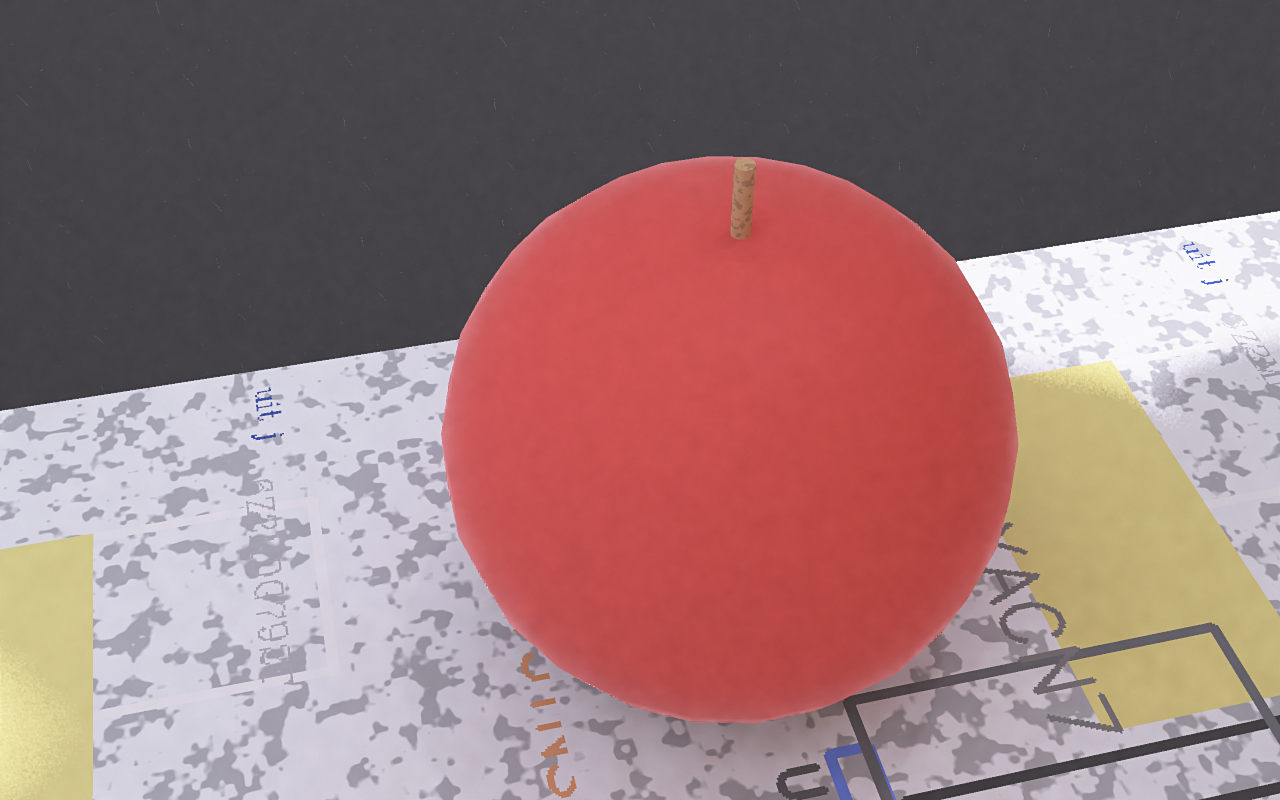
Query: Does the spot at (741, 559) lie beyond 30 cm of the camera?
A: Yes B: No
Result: B
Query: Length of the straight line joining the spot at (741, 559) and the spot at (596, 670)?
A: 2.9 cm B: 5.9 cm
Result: A
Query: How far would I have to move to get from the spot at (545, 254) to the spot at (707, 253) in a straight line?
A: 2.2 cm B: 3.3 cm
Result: A
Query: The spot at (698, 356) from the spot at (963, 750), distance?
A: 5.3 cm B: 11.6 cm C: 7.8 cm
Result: C
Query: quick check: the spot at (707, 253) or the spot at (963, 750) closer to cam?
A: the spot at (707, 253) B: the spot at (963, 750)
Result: A
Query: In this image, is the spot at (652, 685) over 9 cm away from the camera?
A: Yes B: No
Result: A
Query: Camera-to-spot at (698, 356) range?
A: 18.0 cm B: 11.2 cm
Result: A
